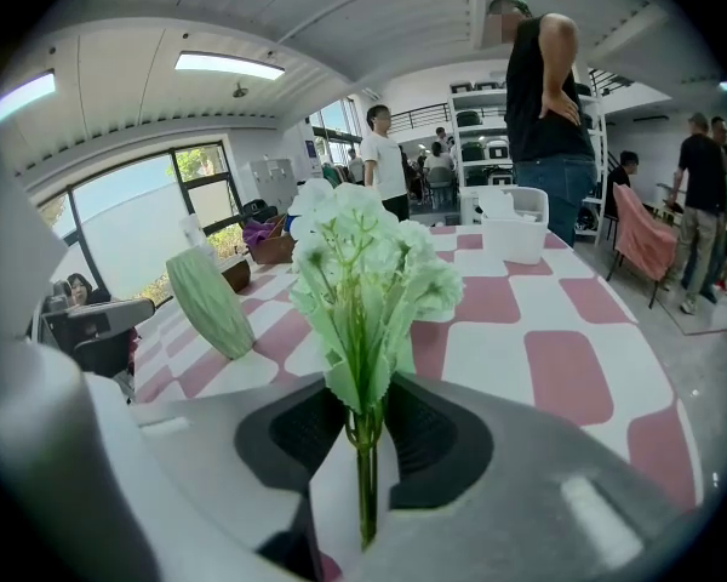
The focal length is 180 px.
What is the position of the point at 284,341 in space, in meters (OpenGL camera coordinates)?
(-0.087, -0.056, -0.191)

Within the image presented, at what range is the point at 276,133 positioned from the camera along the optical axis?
282.9 cm

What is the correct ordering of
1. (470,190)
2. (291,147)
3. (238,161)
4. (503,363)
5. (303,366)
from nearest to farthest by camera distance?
1. (503,363)
2. (303,366)
3. (470,190)
4. (238,161)
5. (291,147)

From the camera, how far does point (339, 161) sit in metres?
4.89

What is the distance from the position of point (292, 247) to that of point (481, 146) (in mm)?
2575

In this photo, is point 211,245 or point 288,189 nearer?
point 211,245

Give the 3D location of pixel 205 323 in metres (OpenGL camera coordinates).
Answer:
(-0.151, -0.032, -0.143)

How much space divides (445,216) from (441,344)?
2902 millimetres

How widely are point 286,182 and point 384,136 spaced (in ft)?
7.29

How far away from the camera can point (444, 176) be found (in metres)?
2.68

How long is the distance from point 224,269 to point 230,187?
3.58 meters

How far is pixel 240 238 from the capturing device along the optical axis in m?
2.96

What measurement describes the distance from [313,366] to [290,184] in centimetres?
367.8

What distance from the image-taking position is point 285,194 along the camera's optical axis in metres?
2.89

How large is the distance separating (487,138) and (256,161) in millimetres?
3317

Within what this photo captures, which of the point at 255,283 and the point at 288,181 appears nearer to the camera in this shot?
the point at 255,283

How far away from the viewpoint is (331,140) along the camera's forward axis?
14.503 ft

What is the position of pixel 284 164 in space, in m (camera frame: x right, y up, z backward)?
(-1.450, 2.270, -2.739)

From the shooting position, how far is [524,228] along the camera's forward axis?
0.18 m

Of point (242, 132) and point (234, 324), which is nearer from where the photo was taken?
point (234, 324)

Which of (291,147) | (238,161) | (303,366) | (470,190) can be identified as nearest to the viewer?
(303,366)

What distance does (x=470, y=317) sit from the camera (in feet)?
0.51

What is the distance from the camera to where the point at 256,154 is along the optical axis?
2.61m
